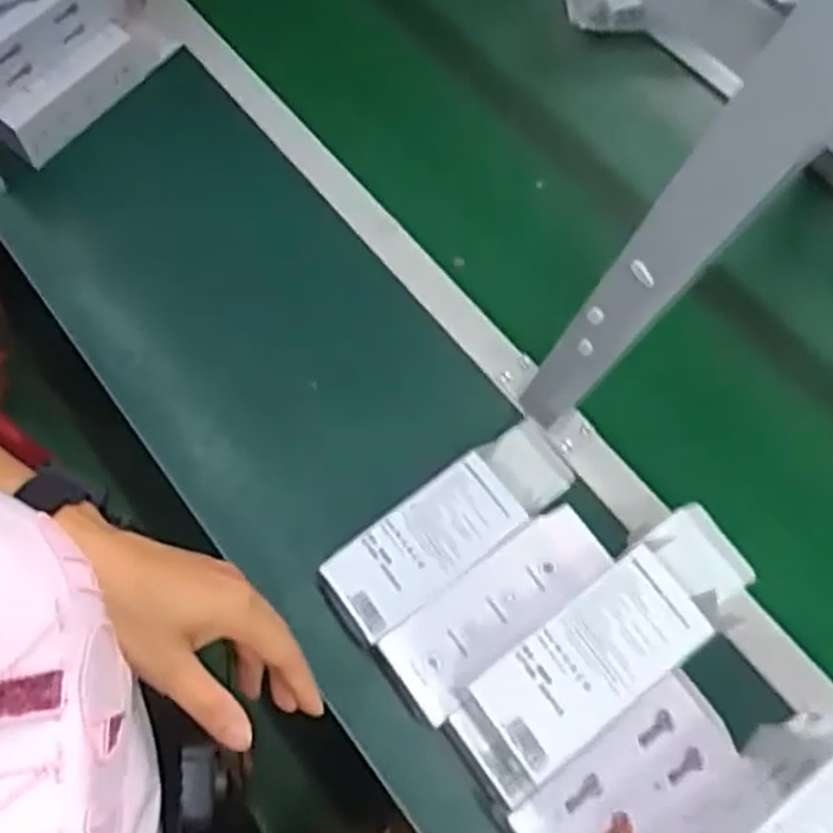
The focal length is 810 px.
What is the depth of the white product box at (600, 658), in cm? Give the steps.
Edge pixels: (474, 765), (731, 543)
Real size ≈ 24.9 cm
Size in the image = √((731 - 474)² + (765 - 543)²) = 340 px
Depth = focal length × real size / size in the image = 810 × 24.9 / 340 = 59.3 cm
